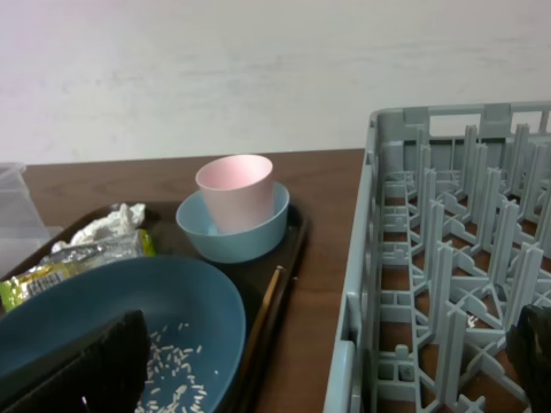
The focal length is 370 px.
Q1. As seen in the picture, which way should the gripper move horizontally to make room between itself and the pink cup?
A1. Right

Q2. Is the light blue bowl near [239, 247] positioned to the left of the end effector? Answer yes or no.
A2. Yes

